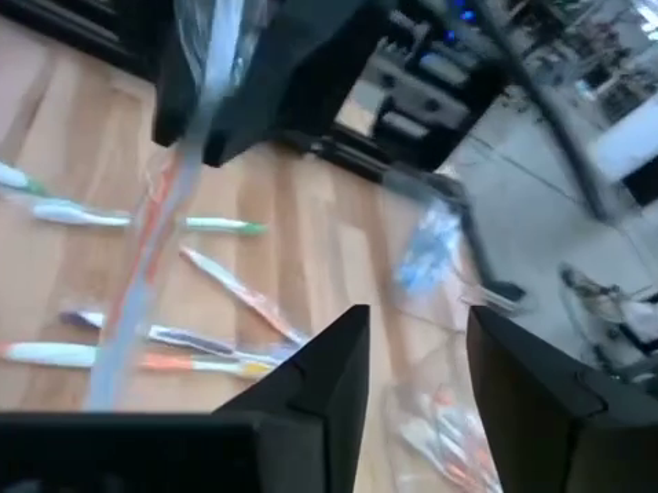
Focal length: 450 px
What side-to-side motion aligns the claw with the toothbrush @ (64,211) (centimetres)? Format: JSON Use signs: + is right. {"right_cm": -24.8}
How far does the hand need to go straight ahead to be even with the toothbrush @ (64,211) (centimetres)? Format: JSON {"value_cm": 22.6}
